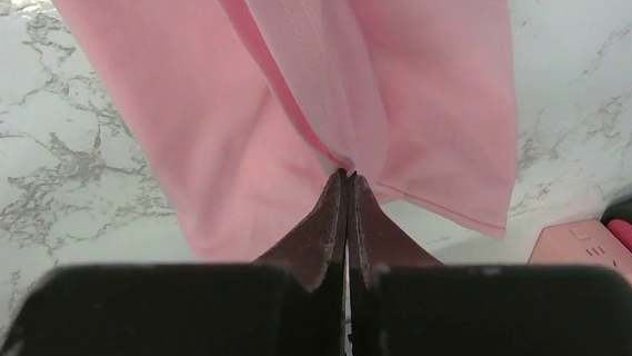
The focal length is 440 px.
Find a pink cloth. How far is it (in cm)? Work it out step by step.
Pixel: (341, 39)
Endpoints: (89, 58), (511, 58)
Span in the image = 511 − 89 = 422 px
Actual span ≈ 20.9 cm
Distance = focal length × actual span / span in the image = 440 × 20.9 / 422 = 21.8 cm
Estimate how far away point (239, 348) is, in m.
0.03
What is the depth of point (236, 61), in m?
0.21
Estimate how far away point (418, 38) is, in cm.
22.2
